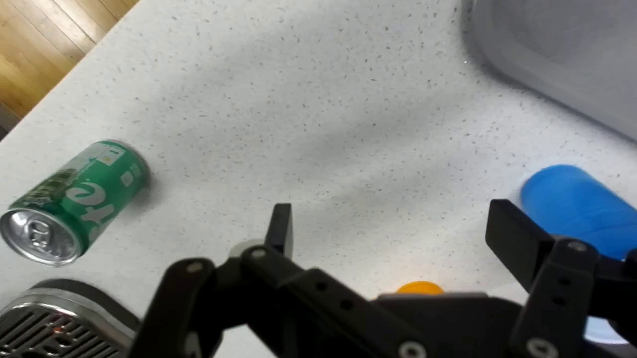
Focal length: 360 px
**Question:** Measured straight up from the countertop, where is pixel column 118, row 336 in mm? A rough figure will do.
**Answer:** 36

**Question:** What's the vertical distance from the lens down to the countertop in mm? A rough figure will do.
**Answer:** 279

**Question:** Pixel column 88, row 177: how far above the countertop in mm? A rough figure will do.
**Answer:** 59

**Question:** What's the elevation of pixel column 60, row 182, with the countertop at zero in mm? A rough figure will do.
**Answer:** 72

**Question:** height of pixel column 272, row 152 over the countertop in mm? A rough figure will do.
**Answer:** 0

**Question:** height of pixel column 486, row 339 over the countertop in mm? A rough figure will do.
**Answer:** 230

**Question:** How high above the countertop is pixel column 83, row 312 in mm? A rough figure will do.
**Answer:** 34

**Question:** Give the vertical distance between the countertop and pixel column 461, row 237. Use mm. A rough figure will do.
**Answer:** 0

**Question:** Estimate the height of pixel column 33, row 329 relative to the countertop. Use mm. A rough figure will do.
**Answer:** 43

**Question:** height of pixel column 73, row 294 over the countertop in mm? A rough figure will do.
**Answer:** 21

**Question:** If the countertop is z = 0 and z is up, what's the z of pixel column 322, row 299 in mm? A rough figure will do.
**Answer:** 224

